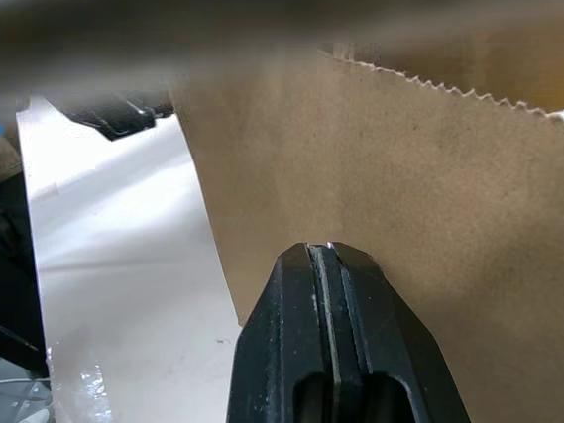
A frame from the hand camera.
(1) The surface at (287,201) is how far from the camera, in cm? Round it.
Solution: 12 cm
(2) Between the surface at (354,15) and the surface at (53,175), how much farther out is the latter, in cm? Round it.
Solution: 21 cm
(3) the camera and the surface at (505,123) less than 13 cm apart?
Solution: yes
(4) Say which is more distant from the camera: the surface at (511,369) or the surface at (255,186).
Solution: the surface at (255,186)
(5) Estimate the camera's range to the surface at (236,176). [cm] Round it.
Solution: 13 cm
